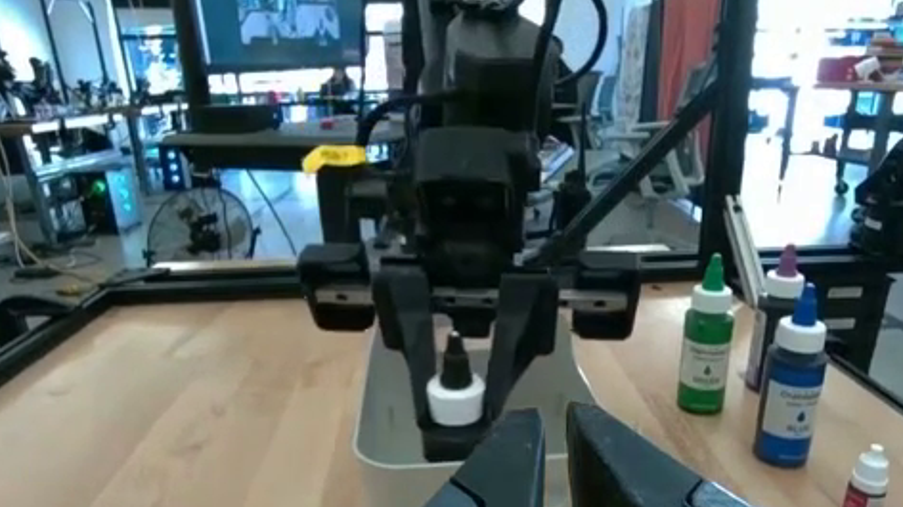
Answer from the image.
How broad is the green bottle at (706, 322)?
0.034 m

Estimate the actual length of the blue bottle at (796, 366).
0.121 m

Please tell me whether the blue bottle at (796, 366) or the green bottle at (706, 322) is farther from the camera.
the green bottle

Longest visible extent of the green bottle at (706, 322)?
0.120 m

